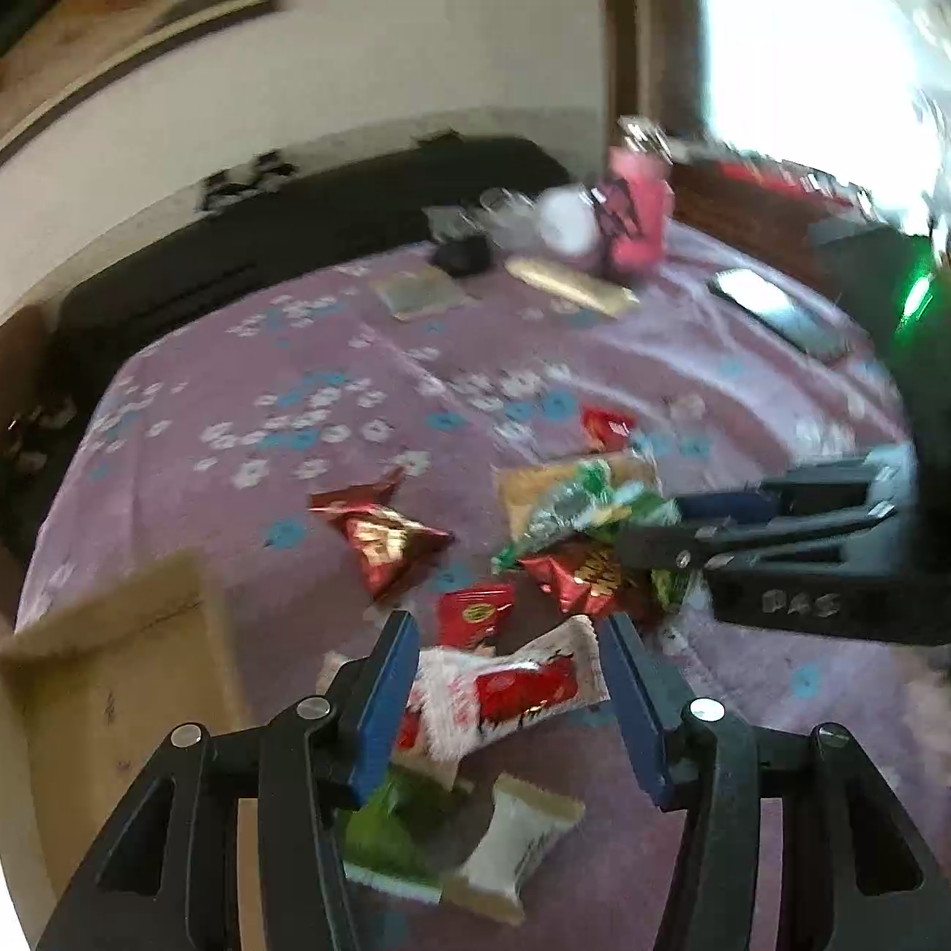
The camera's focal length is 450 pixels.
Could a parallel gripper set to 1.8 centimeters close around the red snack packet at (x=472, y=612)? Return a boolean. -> false
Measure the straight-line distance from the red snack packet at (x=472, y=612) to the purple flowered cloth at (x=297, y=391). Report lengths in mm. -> approx 259 millimeters
